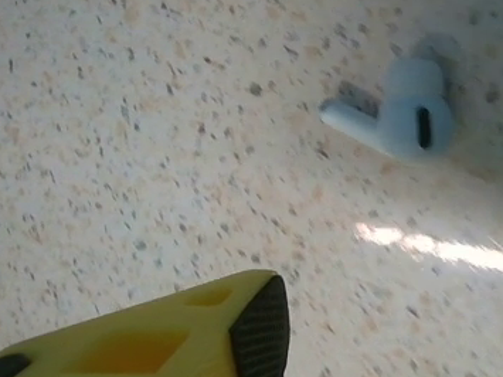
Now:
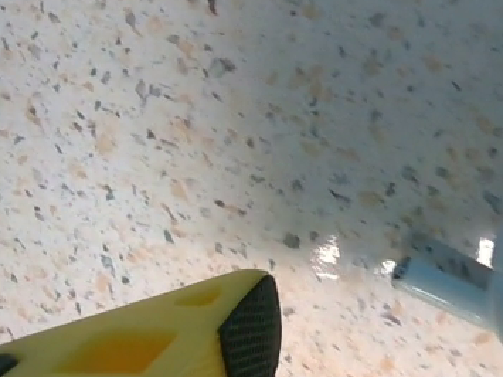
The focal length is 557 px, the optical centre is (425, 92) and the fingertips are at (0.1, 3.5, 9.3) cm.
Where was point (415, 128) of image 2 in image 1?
out of view
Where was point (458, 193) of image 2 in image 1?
[373, 45]
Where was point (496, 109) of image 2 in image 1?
out of view
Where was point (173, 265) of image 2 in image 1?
[171, 113]
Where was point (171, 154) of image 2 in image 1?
[176, 21]
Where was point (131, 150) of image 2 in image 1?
[149, 19]
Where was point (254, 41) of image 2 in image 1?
out of view
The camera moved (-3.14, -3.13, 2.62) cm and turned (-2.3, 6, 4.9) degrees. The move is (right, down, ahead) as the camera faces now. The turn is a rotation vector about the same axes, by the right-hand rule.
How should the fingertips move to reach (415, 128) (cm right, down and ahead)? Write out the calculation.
Same point in image 1: out of view, so can't triangulate
Depth by eye: about 9.6 cm
Right of the camera = (x - centre x) * depth / focal length = (415 - 425) * 9.6 / 557 = -0.2 cm
Down from the camera = (y - centre y) * depth / focal length = (128 - 92) * 9.6 / 557 = 0.6 cm
Offset = (right, down, depth) - fingertips = (-0.2, 0.6, 9.6) - (0.1, 3.5, 9.3) = (-0.3, -2.9, 0.3) cm
Between the fingers? no
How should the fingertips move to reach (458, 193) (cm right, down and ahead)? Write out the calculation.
Same point in image 1: (373, 45)
Lens distortion: small
Corrected for the turn = (373, 45) rotated by (2.3, -6, -4.9) degrees = (308, 29)
Shift in y = 29 - 193 = -164 px
Pixels from centre = 29 - 92 = -63 px
Depth = (focal length * move down - pixels from centre * move ahead) / shift = (557 * (-3.13) - (-63) * 2.62) / (-164) = (-1743.41 - (-165.06)) / (-164) = -1578.35 / (-164) = 9.6 cm
Right of the camera = (x - centre x) * depth / focal length = (458 - 425) * 9.6 / 557 = 0.6 cm
Down from the camera = (y - centre y) * depth / focal length = (193 - 92) * 9.6 / 557 = 1.7 cm
Offset = (right, down, depth) - fingertips = (0.6, 1.7, 9.6) - (0.1, 3.5, 9.3) = (0.5, -1.8, 0.3) cm
Between the fingers? maybe
